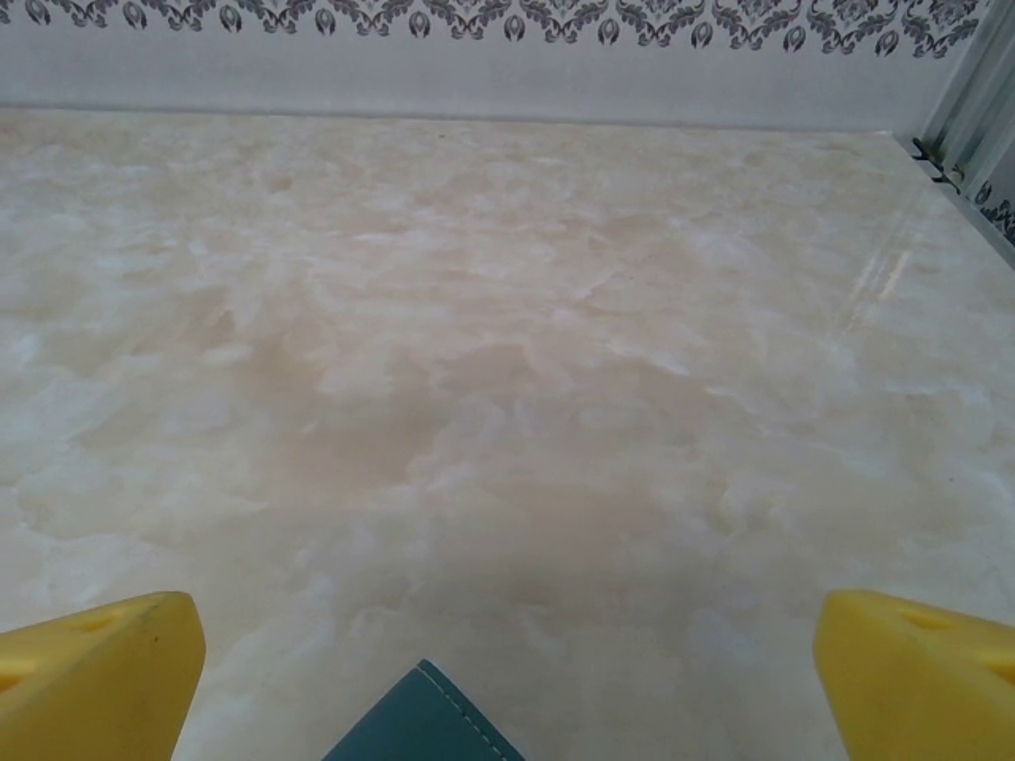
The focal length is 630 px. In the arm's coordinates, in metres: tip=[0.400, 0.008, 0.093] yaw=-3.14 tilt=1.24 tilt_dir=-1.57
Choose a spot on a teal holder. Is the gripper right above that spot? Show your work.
Teal holder: at (422, 722)
Going straight down, the gripper lands at: (506, 748)
Error right in the picture ≈ -0.019 m
Error up in the picture ≈ 0.006 m
Picture right, in the arm's axes = (cos(yaw), sin(yaw)) = (cos(-3.14), sin(-3.14)) = (-1.000, -0.002)
Picture up, in the arm's axes = (-sin(yaw), cos(yaw)) = (0.002, -1.000)
Move = error right × picture right + error up × picture up = -0.019 × (-1.000, -0.002) + 0.006 × (0.002, -1.000) = (0.019, -0.006) m
Target = tip + move = (0.400, 0.008) + (0.019, -0.006) = (0.419, 0.002) m
Length of the move = √(0.019² + (-0.006)²) = 0.01992 m
Lined up (within 0.02 m)? 0.01992 < 0.02, so yes
